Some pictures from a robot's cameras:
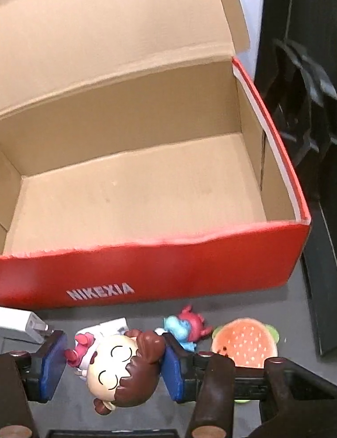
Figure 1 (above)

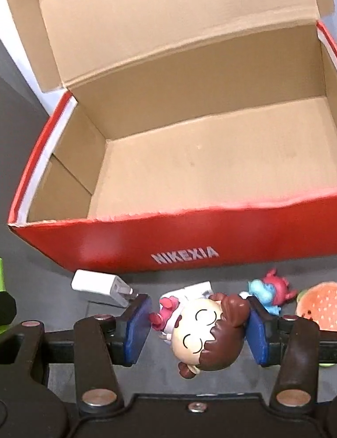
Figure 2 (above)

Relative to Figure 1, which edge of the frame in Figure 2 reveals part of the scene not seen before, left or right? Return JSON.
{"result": "left"}
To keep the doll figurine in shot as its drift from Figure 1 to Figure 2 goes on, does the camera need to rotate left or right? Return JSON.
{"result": "right"}
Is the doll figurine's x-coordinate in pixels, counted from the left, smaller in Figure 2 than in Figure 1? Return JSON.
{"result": "no"}
